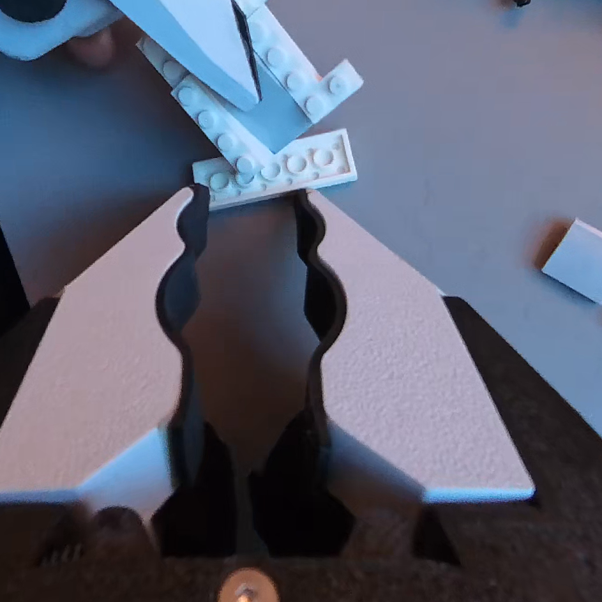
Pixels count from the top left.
Q: Please tell me the depth of the spot at x=518, y=329 as seen from the camera.
A: It's 5.6 inches away.
Q: Which of the spot at x=470, y=28 and the spot at x=188, y=205 is the camera farther from?
A: the spot at x=470, y=28
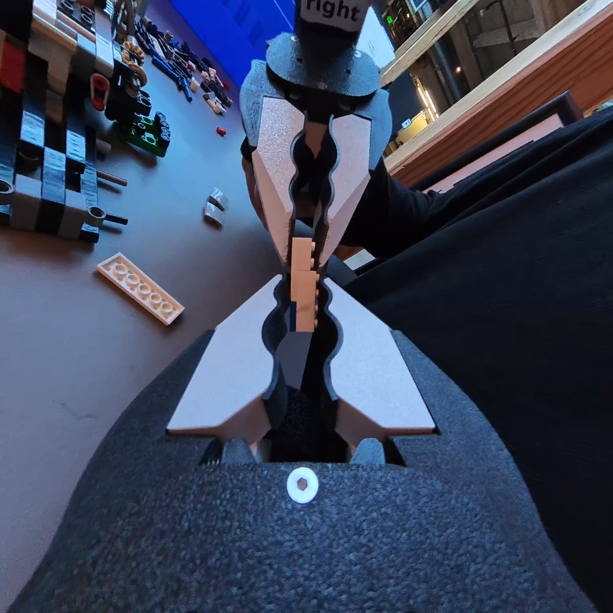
Q: Please tell me the depth of the spot at x=76, y=57 as seen from the camera.
A: It's 5.5 inches away.
Q: Which of the spot at x=582, y=304 and the spot at x=82, y=9 is the camera farther from?
A: the spot at x=582, y=304
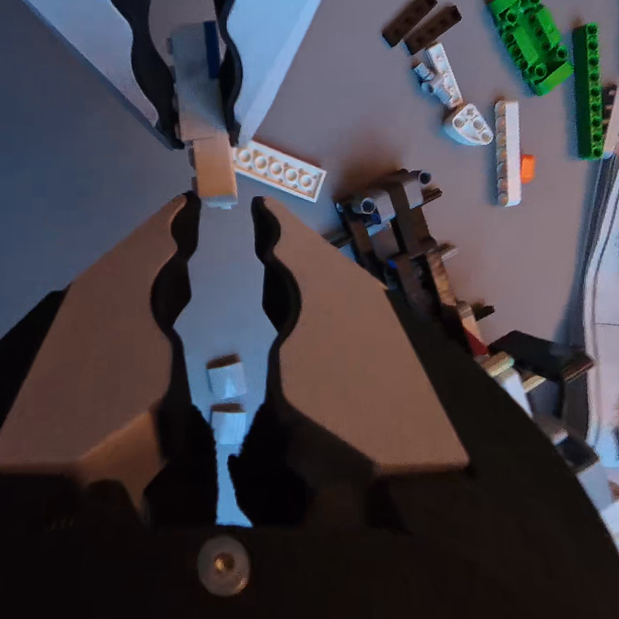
Q: Please tell me the depth of the spot at x=308, y=58 as seen from the camera.
A: It's 8.2 inches away.
Q: Which of the spot at x=141, y=533 and the spot at x=393, y=383 is the camera farther from?
A: the spot at x=393, y=383
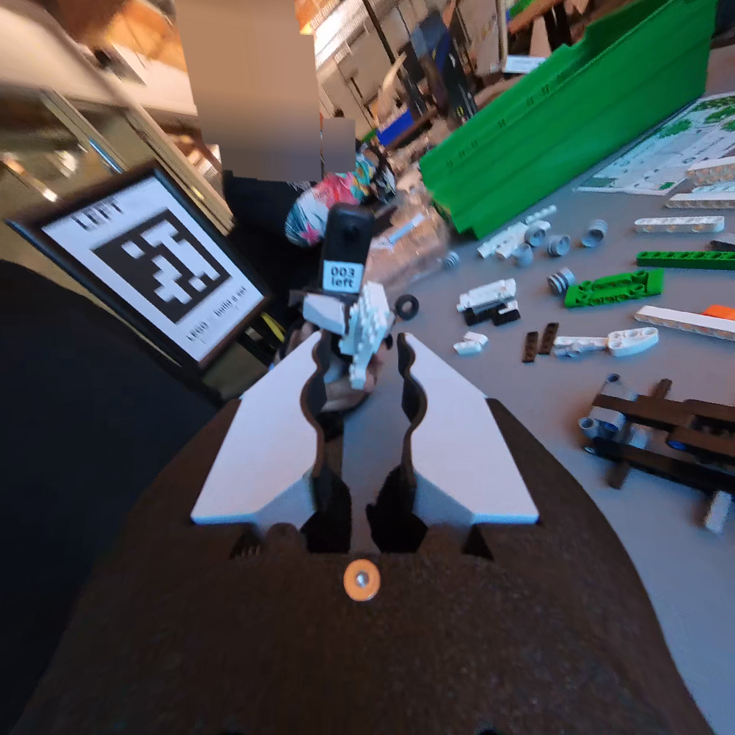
Q: Please tell me the depth of the spot at x=639, y=310 as seen from the camera.
A: It's 8.0 inches away.
Q: Which of the spot at x=89, y=113 and the spot at x=583, y=136 is the camera farther from?
A: the spot at x=89, y=113
